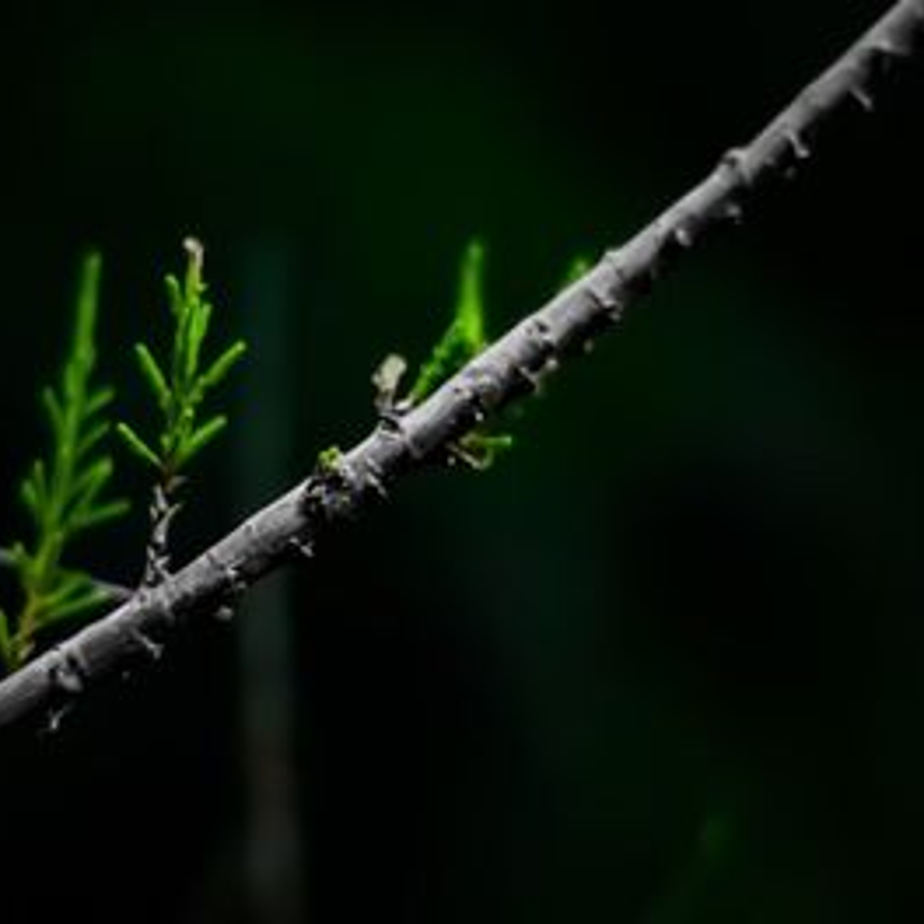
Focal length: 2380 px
What is the true length of the green sprout at pixel x=64, y=491, not its size in pixels (m)?

0.043

Tell me the distance from the viewpoint to the green sprout at pixel x=64, y=491. (in m)

0.248

